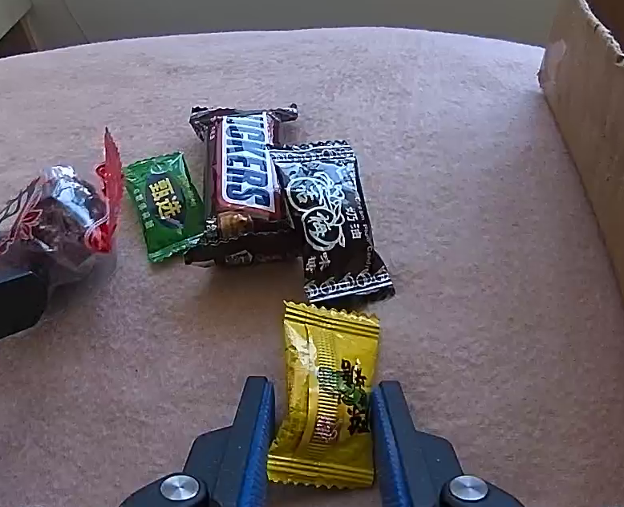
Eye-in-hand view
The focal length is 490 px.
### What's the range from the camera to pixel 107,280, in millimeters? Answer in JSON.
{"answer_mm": 156}

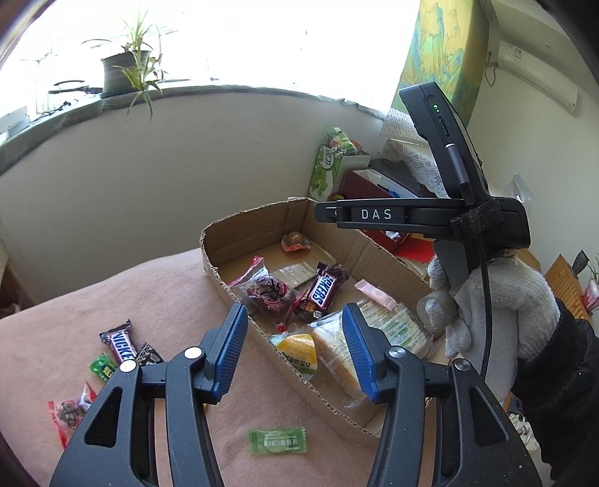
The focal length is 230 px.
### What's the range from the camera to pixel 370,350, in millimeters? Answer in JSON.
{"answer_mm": 78}

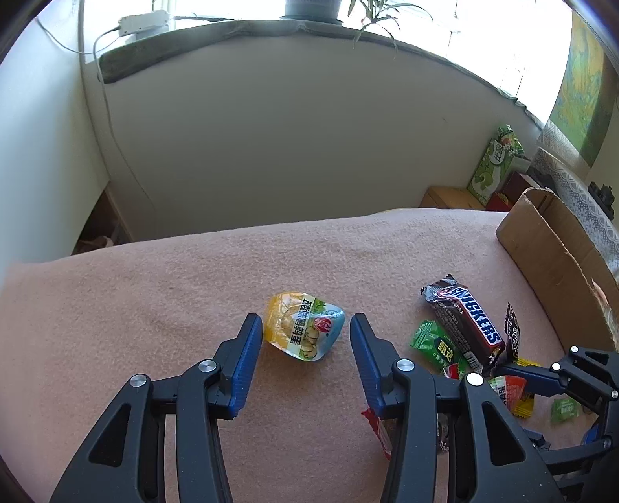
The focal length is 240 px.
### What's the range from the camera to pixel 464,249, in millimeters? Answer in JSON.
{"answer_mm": 190}

